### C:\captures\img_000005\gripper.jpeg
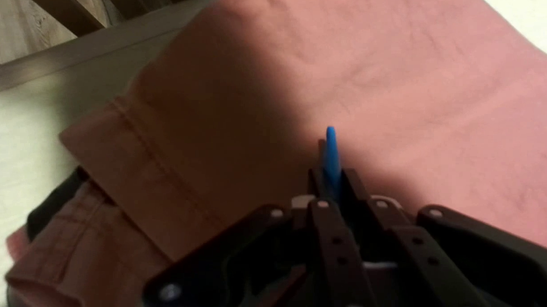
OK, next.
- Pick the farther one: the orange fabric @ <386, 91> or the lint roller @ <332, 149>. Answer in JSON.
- {"estimate": "orange fabric"}
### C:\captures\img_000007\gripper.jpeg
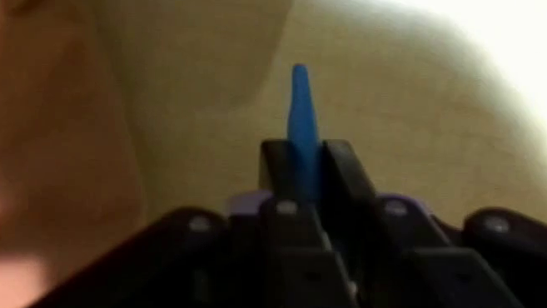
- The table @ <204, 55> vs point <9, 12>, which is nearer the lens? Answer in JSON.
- {"estimate": "point <9, 12>"}
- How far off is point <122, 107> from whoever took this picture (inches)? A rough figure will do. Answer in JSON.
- {"estimate_in": 10}
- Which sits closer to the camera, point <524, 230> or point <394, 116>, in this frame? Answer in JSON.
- {"estimate": "point <524, 230>"}
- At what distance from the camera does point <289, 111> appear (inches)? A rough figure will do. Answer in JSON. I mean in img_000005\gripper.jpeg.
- {"estimate_in": 7}
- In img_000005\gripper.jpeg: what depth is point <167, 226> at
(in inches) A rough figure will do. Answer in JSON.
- {"estimate_in": 7}
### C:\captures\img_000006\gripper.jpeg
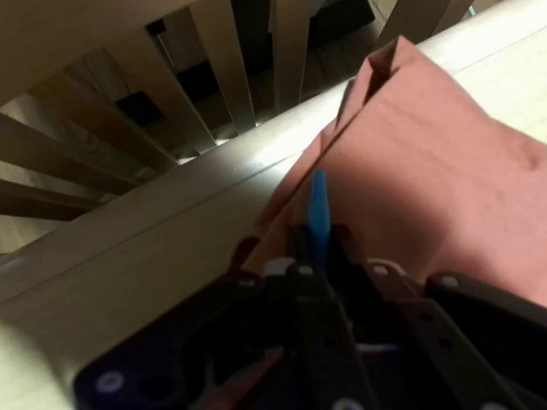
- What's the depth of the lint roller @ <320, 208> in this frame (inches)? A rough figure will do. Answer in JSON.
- {"estimate_in": 6}
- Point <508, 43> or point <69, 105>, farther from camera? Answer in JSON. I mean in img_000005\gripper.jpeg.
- {"estimate": "point <69, 105>"}
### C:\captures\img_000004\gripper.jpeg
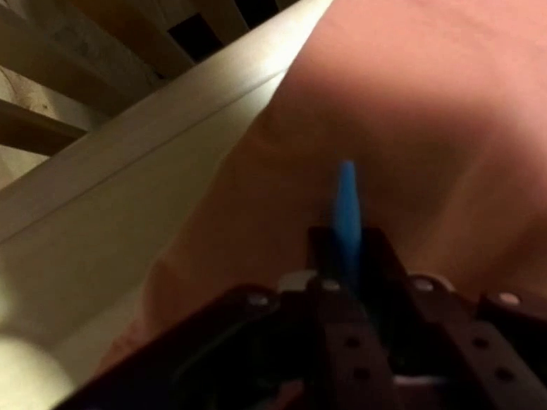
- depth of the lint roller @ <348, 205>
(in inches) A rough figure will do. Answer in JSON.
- {"estimate_in": 6}
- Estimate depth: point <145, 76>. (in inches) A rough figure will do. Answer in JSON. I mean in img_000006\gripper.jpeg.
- {"estimate_in": 10}
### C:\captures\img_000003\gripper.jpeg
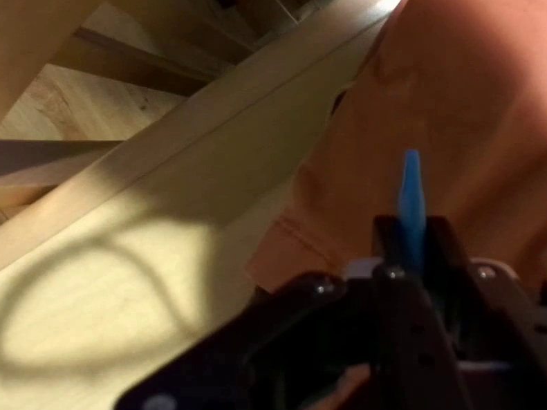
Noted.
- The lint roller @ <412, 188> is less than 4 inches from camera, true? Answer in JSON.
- {"estimate": false}
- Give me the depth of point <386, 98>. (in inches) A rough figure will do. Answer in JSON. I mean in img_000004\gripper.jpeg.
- {"estimate_in": 7}
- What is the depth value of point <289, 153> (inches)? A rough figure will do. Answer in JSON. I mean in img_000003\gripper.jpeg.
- {"estimate_in": 12}
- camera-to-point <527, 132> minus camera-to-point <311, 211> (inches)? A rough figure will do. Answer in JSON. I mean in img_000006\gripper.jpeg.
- {"estimate_in": 3}
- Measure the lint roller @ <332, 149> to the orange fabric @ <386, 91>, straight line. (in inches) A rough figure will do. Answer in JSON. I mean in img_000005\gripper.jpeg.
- {"estimate_in": 2}
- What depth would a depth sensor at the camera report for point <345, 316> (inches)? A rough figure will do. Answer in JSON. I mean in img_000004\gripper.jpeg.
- {"estimate_in": 4}
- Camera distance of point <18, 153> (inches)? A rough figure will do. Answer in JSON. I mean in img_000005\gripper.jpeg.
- {"estimate_in": 9}
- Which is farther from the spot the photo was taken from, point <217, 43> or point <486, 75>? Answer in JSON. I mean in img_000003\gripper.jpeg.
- {"estimate": "point <217, 43>"}
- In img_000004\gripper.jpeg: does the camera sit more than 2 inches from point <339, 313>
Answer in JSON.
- {"estimate": true}
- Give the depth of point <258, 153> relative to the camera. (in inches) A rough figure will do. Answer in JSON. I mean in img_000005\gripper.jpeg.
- {"estimate_in": 7}
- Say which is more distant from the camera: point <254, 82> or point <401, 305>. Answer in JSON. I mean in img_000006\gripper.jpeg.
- {"estimate": "point <254, 82>"}
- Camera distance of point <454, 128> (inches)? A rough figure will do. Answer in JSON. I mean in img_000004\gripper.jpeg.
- {"estimate_in": 7}
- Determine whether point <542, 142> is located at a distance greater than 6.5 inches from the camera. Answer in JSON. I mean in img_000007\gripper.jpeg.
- {"estimate": true}
